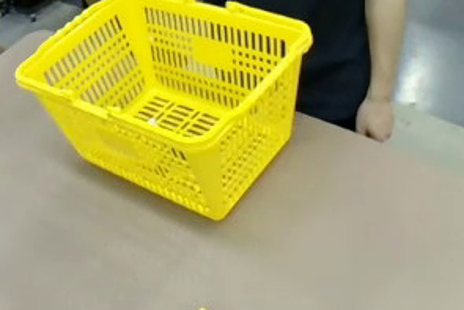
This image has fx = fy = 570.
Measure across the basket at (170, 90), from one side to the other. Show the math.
Physical size ≈ 27.7 cm
Opposite edges: (119, 176), (200, 3)
Size in the image = sqrt((200 - 119)^2 + (176 - 3)^2) = 191 px
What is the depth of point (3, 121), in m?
1.007
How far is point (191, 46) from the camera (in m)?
0.852
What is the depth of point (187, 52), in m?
0.865
